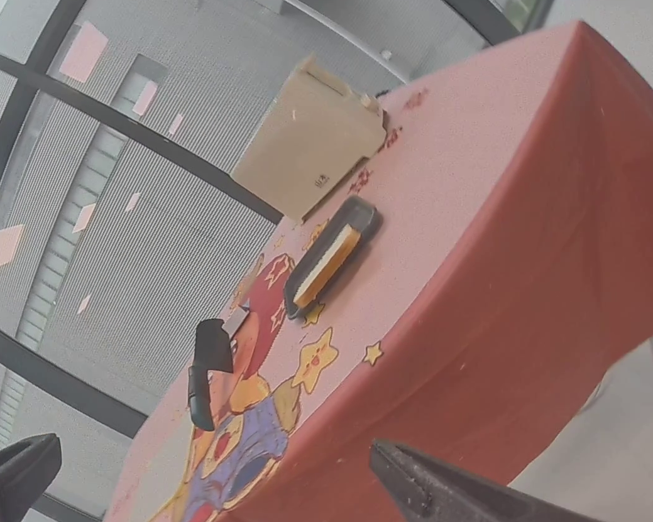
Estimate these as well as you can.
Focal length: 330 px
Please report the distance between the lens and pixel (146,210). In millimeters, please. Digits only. 1351
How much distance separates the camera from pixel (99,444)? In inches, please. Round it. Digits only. 63
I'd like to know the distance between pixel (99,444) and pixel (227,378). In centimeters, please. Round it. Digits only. 200
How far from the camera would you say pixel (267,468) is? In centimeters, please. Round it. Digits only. 25
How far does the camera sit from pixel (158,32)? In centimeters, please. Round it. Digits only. 114
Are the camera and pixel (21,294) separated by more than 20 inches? yes
